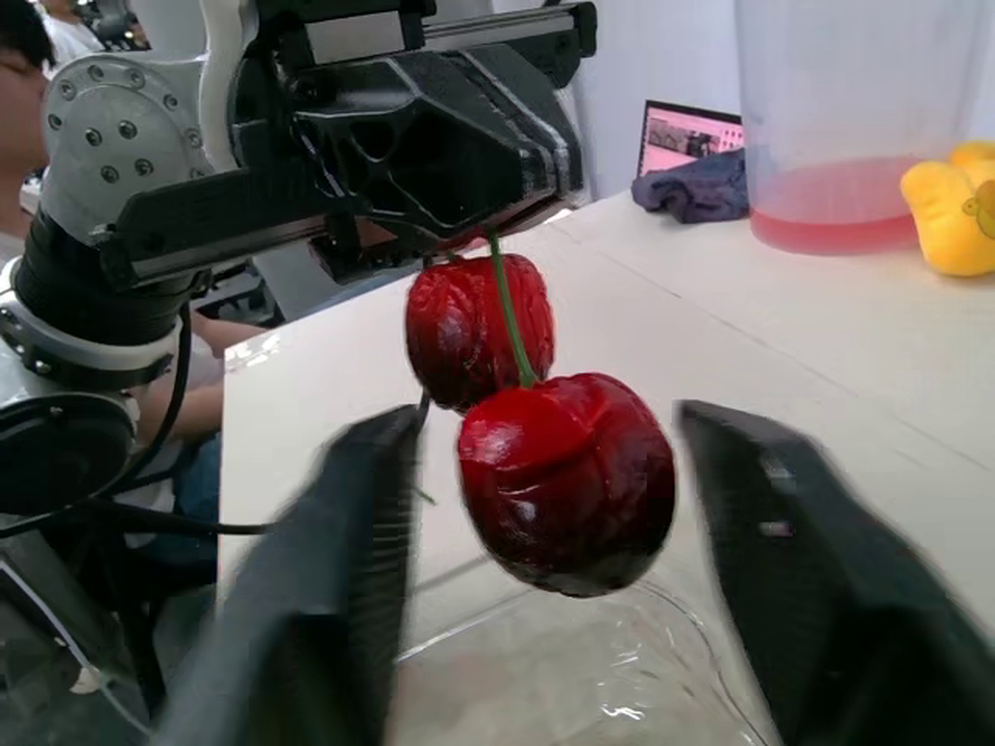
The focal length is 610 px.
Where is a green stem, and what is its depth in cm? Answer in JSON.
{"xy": [520, 361], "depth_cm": 10.1}
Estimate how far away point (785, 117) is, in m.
0.48
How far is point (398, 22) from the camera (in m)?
0.12
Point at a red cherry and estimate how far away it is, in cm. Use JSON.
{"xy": [568, 457], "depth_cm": 7.9}
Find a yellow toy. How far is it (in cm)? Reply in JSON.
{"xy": [949, 195], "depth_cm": 42.9}
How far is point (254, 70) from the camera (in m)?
0.13
